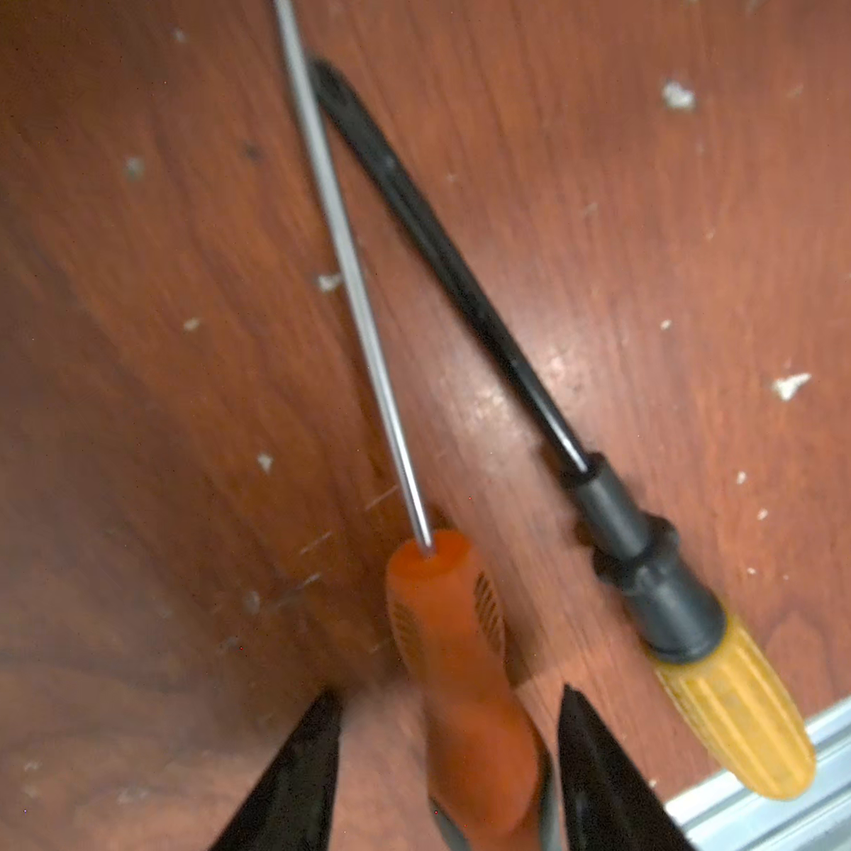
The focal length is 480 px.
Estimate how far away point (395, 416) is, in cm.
7.5
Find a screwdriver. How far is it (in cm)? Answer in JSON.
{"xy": [711, 666], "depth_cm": 9.5}
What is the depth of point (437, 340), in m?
0.076
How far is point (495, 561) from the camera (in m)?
0.094
